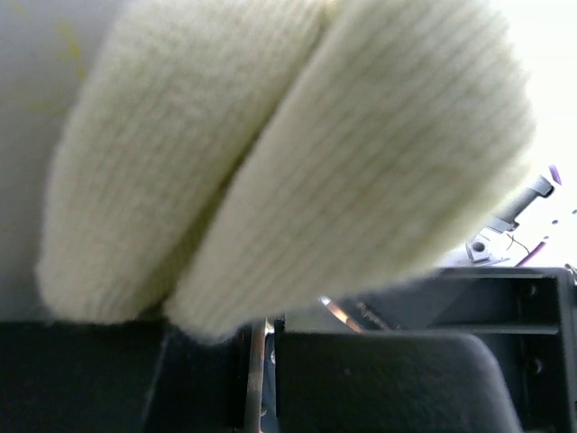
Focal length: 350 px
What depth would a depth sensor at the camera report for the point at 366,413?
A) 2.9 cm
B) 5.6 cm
A) 2.9 cm

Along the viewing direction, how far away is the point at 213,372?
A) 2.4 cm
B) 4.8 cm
B) 4.8 cm

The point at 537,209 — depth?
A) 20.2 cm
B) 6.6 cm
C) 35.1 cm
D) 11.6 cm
C) 35.1 cm

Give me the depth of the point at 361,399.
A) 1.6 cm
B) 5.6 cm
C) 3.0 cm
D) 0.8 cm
C) 3.0 cm

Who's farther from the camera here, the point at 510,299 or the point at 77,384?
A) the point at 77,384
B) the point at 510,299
B) the point at 510,299

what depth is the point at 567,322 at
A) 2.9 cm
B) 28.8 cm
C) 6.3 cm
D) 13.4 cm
D) 13.4 cm

